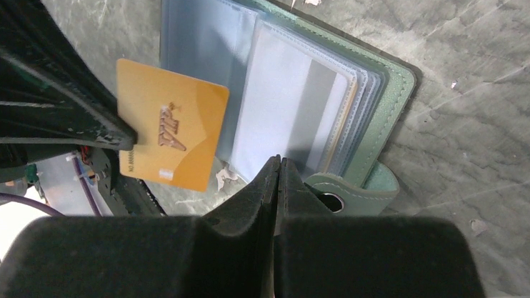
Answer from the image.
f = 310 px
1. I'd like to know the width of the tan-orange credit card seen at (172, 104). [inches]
2.1 inches
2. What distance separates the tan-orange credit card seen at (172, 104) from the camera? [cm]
16.2 centimeters
